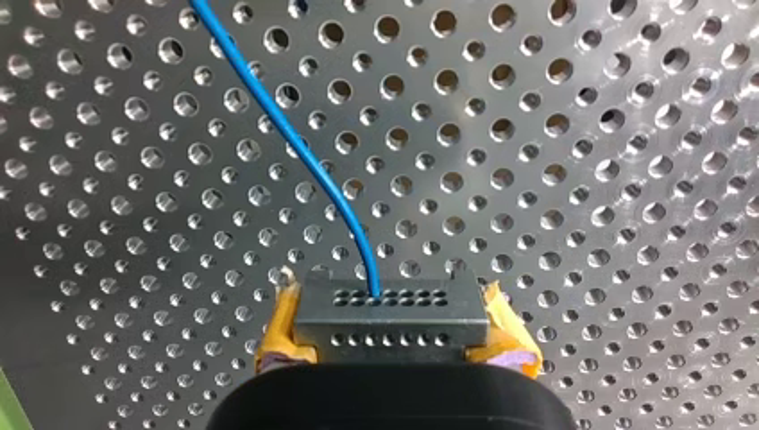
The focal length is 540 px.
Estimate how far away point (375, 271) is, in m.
0.130
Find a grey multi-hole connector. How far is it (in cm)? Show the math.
Position in the image: (414, 326)
Edges: (296, 316), (486, 316)
Size in pixels = 486 - 296 = 190 px
True size: about 4.4 cm
Depth = focal length * true size / size in pixels = 540 * 4.4 / 190 = 12.5 cm
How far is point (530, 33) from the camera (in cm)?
19.0
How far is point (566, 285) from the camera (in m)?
0.239
